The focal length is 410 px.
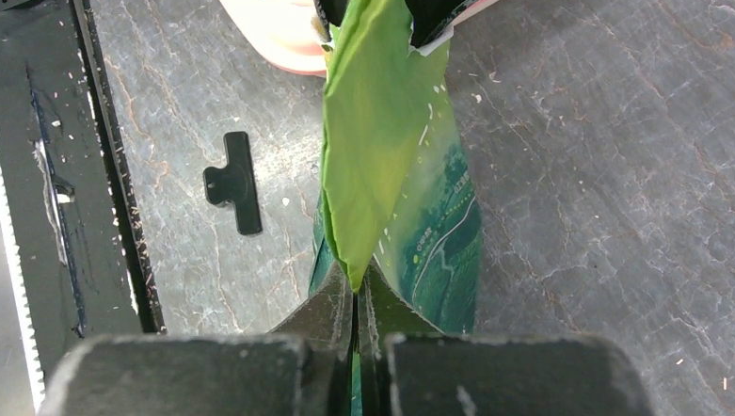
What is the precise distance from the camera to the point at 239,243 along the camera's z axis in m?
0.389

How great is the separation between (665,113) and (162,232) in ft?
1.577

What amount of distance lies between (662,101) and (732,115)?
57mm

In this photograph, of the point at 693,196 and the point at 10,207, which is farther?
the point at 10,207

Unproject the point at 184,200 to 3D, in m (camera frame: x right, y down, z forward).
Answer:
(-0.182, -0.008, 0.400)

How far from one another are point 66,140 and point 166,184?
0.412ft

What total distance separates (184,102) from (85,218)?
0.519ft

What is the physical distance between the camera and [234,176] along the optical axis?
0.388 m

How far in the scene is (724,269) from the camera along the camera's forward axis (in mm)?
339

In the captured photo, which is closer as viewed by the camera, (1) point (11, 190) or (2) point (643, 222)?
(2) point (643, 222)

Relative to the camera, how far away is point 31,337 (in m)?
0.400

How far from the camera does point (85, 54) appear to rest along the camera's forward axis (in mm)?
430

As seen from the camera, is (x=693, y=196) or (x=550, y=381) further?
(x=693, y=196)

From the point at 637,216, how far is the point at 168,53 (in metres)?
0.477

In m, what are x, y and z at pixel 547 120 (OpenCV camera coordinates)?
(0.162, -0.079, 0.368)

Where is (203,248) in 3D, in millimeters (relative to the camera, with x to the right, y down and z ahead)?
(-160, 39, 393)

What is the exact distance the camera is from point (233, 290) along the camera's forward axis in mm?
385

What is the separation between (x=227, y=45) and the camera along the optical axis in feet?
1.353

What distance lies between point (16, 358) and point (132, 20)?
14.55 inches

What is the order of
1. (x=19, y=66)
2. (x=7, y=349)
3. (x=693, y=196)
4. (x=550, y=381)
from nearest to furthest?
(x=550, y=381) → (x=693, y=196) → (x=7, y=349) → (x=19, y=66)

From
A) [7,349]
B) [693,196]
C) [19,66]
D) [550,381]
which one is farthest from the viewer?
[19,66]

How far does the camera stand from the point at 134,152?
0.413m

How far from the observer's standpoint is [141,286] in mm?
397
